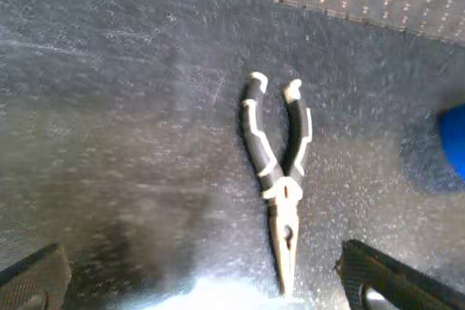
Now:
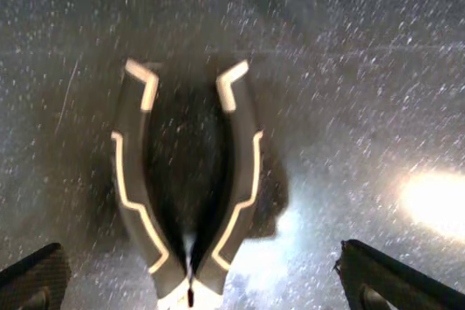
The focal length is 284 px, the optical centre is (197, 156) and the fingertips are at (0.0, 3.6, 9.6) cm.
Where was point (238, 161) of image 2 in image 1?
[302, 120]
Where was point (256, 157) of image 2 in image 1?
[309, 118]
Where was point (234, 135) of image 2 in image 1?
[299, 108]
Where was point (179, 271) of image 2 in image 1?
[280, 173]
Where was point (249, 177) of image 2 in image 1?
[307, 128]
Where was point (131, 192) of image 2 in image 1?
[257, 127]
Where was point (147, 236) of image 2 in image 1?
[263, 151]
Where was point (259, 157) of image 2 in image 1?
[310, 119]
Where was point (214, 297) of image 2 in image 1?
[299, 192]
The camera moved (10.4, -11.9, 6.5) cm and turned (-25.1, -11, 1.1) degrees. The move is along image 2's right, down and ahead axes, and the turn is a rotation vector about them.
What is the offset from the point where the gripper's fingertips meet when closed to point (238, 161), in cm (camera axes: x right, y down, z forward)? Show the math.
In image 1: (302, 120)
Lens distortion: small
Corrected for the turn = (302, 120) rotated by (25.1, 11, -1.1) degrees = (396, -41)
Disparity in y = -41 − 161 = -202 px
Pixels from centre = -41 − 156 = -197 px
Depth = (focal length × move down − pixels from centre × move ahead) / disparity = (284 × (-11.9) − (-197) × 6.5) / (-202) = (-3379.6 − (-1280.5)) / (-202) = -2099.1 / (-202) = 10.4 cm
Right of the camera = (x − centre x) × depth / focal length = (238 − 197) × 10.4 / 284 = 1.5 cm
Down from the camera = (y − centre y) × depth / focal length = (161 − 156) × 10.4 / 284 = 0.2 cm
From the fingertips = (right, down, depth) − fingertips = (1.5, 0.2, 10.4) − (0.0, 3.6, 9.6) = (1.5, -3.4, 0.8) cm
Between the fingers? no
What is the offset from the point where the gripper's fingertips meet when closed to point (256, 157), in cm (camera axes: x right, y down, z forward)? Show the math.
In image 1: (309, 118)
Lens distortion: small
Corrected for the turn = (309, 118) rotated by (25.1, 11, -1.1) degrees = (407, -45)
Disparity in y = -45 − 157 = -202 px
Pixels from centre = -45 − 156 = -201 px
Depth = (focal length × move down − pixels from centre × move ahead) / disparity = (284 × (-11.9) − (-201) × 6.5) / (-202) = (-3379.6 − (-1306.5)) / (-202) = -2073.1 / (-202) = 10.3 cm
Right of the camera = (x − centre x) × depth / focal length = (256 − 197) × 10.3 / 284 = 2.1 cm
Down from the camera = (y − centre y) × depth / focal length = (157 − 156) × 10.3 / 284 = 0.0 cm
From the fingertips = (right, down, depth) − fingertips = (2.1, 0.0, 10.3) − (0.0, 3.6, 9.6) = (2.1, -3.6, 0.7) cm
Between the fingers? no
